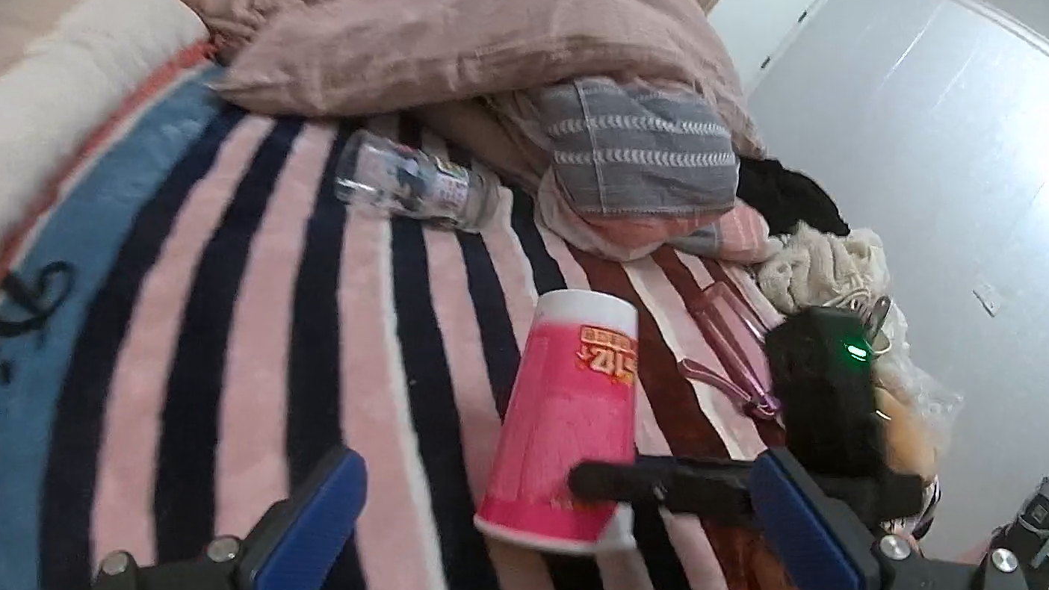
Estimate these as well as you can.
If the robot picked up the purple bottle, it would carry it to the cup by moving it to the left in the frame.
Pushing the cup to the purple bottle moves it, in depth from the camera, farther
